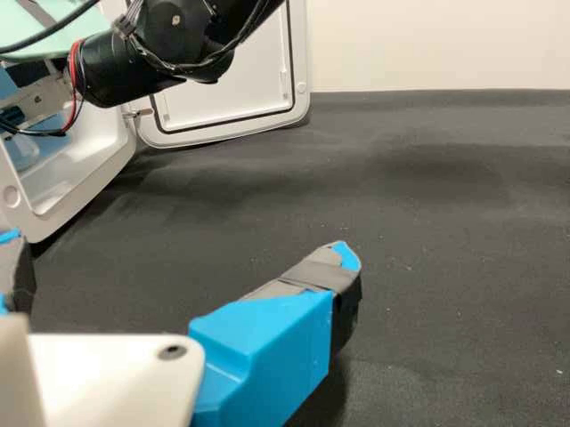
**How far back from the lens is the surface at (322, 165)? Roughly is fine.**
50 cm

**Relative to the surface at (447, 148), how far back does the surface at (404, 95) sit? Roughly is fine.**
23 cm

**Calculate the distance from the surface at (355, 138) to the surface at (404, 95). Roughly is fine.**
24 cm

